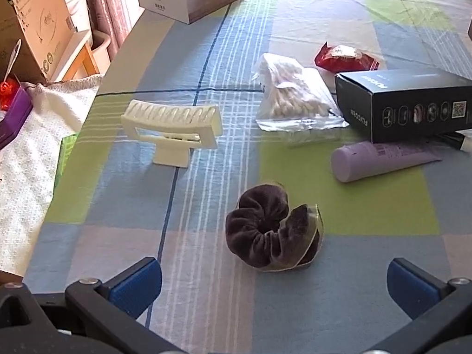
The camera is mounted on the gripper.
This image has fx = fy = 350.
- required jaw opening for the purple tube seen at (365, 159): 1.0 inches
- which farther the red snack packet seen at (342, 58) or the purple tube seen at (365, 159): the red snack packet
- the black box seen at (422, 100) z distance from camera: 10.8 inches
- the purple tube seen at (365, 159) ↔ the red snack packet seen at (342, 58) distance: 5.8 inches
